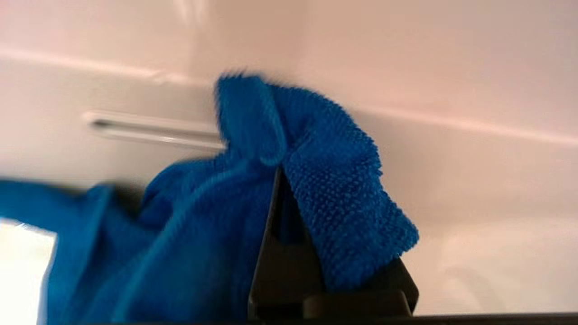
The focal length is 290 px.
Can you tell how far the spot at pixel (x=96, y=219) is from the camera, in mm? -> 174 millimeters
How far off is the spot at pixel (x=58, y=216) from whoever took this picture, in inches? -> 7.0 inches
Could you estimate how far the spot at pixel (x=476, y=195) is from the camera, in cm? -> 19.1 centimeters
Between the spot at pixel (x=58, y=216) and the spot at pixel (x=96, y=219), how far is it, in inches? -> 1.0 inches
